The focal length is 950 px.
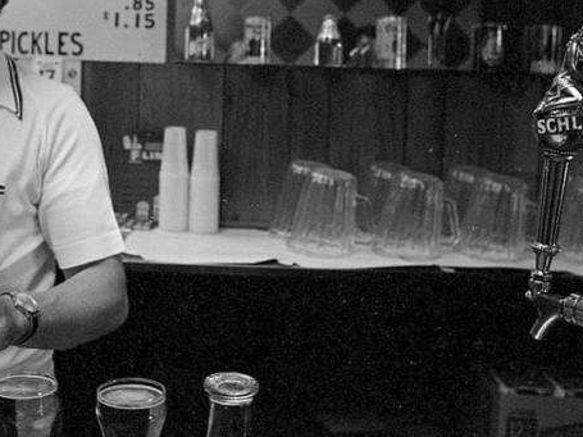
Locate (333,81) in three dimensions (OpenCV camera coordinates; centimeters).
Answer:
(14, -46, 318)

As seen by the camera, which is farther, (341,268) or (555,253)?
(341,268)

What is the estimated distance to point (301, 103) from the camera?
317 centimetres

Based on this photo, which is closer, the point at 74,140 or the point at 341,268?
the point at 74,140

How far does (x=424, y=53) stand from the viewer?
3133 mm

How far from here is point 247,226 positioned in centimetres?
320

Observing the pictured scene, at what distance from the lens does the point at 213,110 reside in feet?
10.3

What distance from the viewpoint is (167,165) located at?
302 cm

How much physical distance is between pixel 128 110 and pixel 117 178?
23cm

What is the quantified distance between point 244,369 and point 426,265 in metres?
0.60

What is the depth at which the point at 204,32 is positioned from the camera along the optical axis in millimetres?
2989

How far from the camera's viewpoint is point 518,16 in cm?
316

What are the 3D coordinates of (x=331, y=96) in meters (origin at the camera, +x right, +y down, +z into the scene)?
(0.13, -0.41, 3.18)

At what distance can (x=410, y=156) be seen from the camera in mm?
3229

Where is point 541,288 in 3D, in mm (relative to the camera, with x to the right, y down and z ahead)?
(219, 61, 874)

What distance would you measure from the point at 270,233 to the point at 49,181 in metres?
1.46

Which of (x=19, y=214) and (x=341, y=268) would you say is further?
(x=341, y=268)

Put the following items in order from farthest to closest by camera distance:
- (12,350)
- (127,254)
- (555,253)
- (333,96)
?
1. (333,96)
2. (127,254)
3. (12,350)
4. (555,253)

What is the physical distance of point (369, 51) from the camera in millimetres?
3050

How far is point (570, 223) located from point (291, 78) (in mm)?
982

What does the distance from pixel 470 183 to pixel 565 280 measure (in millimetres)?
506

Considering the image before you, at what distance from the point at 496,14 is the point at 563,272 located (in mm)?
910

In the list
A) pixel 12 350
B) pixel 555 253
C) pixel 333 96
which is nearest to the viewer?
pixel 555 253
